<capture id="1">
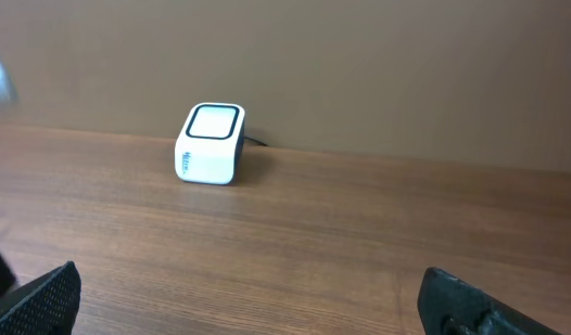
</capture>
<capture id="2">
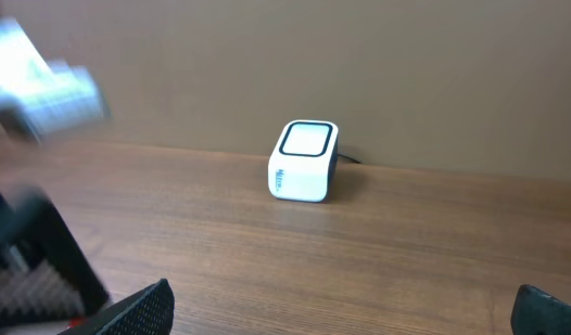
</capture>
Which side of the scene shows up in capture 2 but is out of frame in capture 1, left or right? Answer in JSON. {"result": "left"}
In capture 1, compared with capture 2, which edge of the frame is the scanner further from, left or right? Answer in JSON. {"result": "right"}
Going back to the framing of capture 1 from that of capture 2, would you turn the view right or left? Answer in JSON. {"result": "right"}
